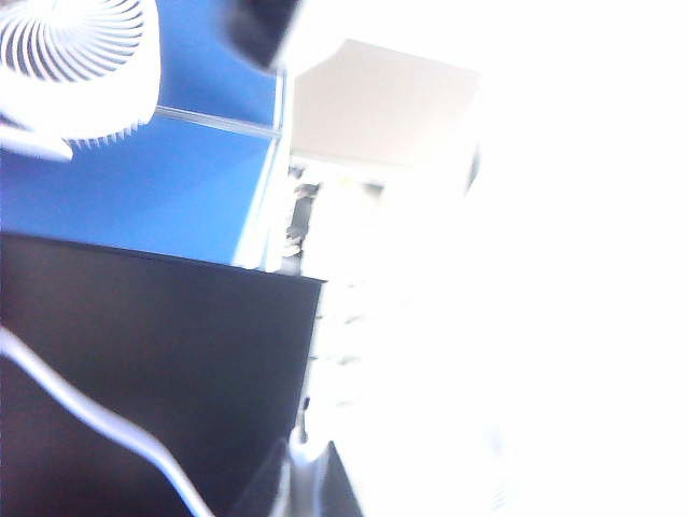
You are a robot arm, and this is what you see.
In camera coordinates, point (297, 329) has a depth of 44.4 centimetres.
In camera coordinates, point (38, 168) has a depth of 73.5 centimetres.
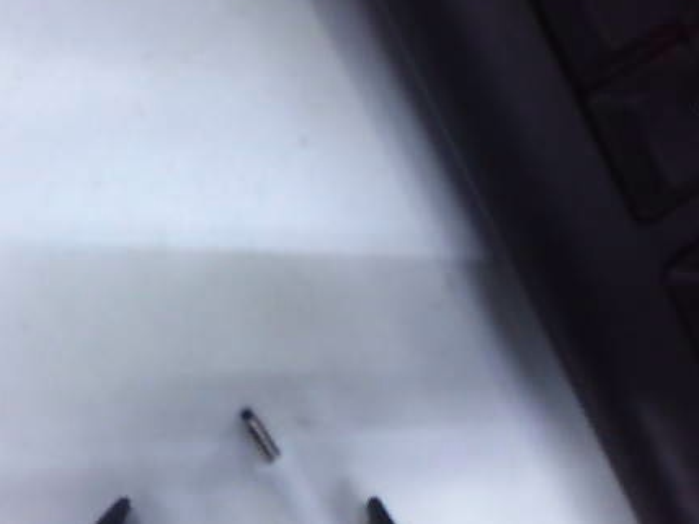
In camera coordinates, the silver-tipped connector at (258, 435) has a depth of 11.0 centimetres.
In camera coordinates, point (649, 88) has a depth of 10.0 centimetres.
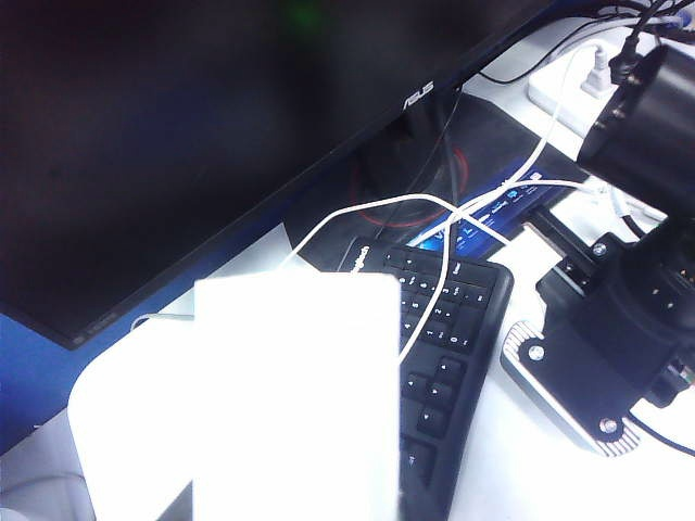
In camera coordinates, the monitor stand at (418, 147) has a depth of 44.8 centimetres.
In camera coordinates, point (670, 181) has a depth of 21.5 centimetres.
